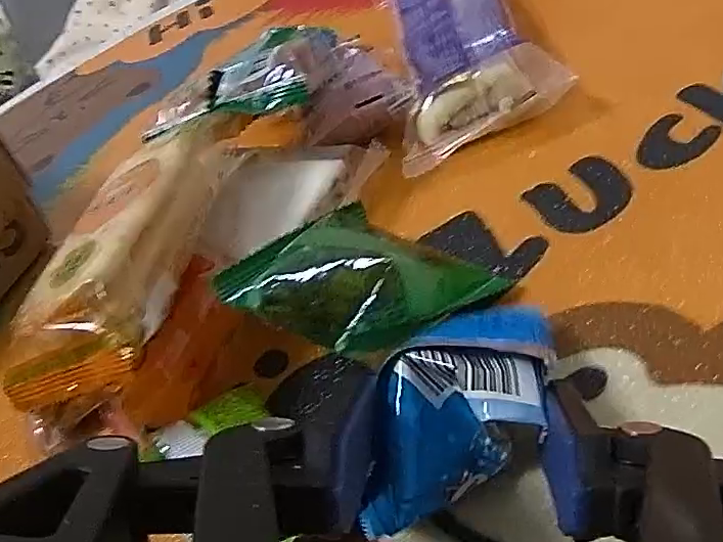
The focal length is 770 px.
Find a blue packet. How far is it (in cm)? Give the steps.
Pixel: (467, 377)
Endpoints: (405, 344), (486, 479)
Apparent span = √((486 - 405)² + (479 - 344)²) = 157 px
True span ≈ 3.0 cm
Depth = focal length × true span / apparent span = 770 × 3.0 / 157 = 14.7 cm
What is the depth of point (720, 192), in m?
0.21
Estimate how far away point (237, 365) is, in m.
0.22
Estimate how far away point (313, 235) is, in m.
0.19
